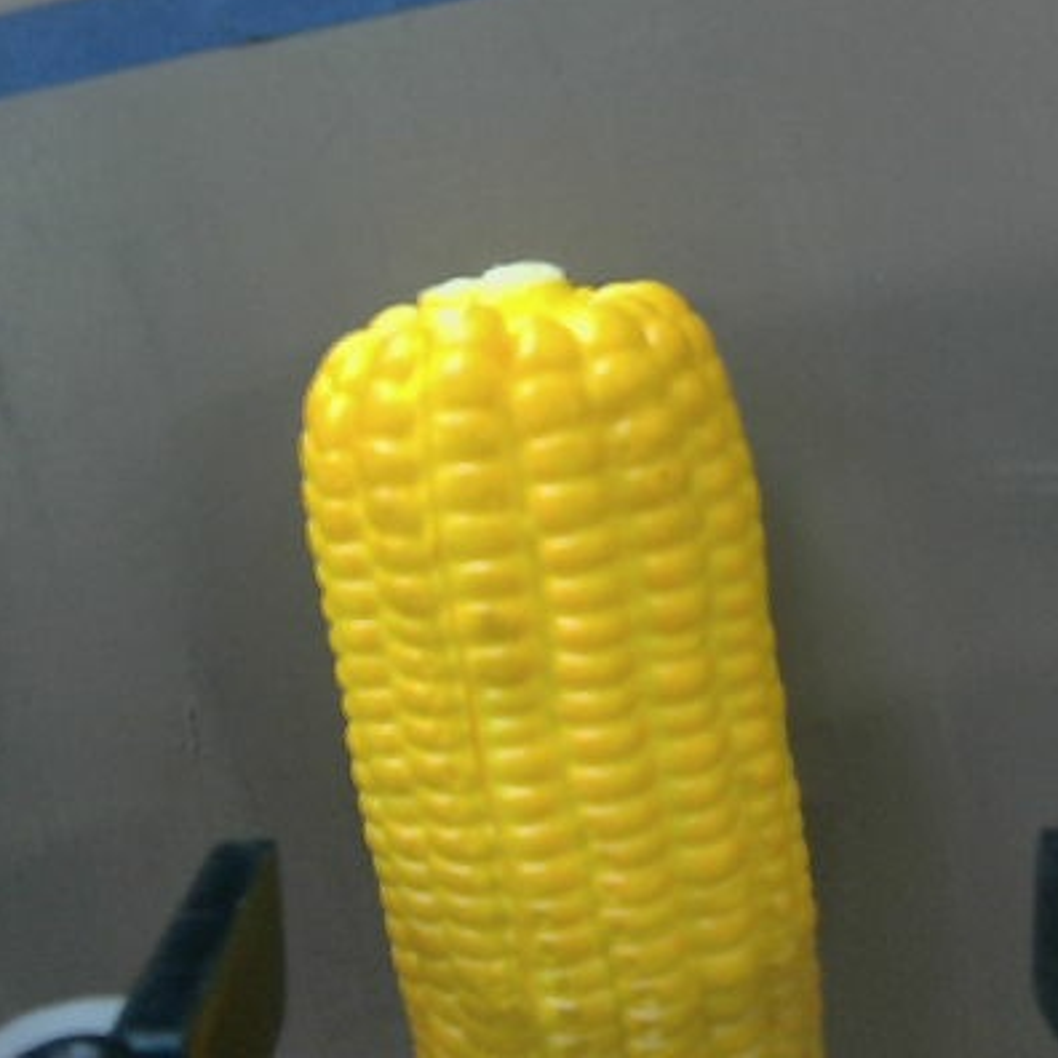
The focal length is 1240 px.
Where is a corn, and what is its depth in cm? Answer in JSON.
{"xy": [530, 490], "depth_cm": 12.0}
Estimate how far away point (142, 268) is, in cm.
16.2
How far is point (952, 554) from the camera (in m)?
0.168
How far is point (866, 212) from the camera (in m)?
0.161
